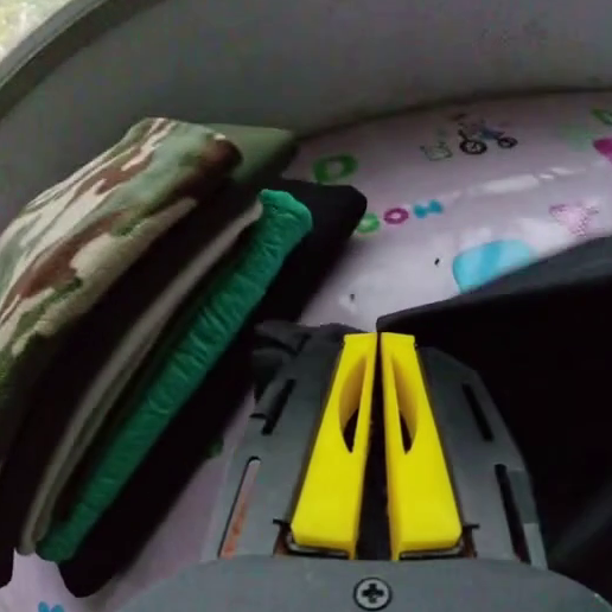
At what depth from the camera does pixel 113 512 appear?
10.38 inches

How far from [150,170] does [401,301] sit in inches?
10.66

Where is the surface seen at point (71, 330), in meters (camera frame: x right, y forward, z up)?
(-0.150, 0.185, -0.011)

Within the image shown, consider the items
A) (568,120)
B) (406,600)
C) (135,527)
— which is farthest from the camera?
(568,120)

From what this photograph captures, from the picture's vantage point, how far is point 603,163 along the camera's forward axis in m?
0.376

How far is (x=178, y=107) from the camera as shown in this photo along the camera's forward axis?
52.2 cm

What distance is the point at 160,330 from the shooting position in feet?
0.860

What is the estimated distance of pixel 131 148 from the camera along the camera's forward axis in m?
0.272

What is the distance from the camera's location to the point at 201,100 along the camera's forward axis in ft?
1.705

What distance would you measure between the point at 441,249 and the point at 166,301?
0.303 m

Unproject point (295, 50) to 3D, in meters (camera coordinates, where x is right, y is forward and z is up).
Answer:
(-0.033, 0.474, 0.429)

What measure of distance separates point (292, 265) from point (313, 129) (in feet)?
1.251

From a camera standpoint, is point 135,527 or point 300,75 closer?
point 135,527

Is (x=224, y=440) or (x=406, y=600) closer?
(x=406, y=600)

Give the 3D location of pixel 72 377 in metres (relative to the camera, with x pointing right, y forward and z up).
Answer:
(-0.162, 0.197, -0.044)

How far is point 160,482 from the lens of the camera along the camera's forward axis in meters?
0.295

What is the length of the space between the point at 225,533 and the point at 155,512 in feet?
1.072

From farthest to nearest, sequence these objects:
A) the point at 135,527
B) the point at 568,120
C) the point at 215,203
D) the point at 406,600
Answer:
the point at 568,120 > the point at 135,527 > the point at 215,203 > the point at 406,600

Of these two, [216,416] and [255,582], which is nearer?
[255,582]

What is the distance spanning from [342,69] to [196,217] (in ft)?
1.523

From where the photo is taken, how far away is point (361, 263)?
0.399m

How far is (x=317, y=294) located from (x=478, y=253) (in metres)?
0.199

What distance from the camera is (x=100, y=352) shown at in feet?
0.692
